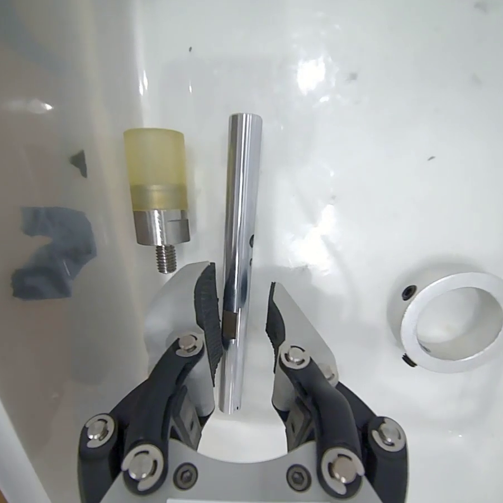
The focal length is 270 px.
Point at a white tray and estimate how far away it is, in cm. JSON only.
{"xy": [395, 157], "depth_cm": 11.0}
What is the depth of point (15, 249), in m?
0.070
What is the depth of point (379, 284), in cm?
12.8
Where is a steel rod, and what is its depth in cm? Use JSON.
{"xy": [241, 202], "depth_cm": 11.8}
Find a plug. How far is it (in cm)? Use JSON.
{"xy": [155, 185], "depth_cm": 10.7}
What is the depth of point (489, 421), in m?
0.141
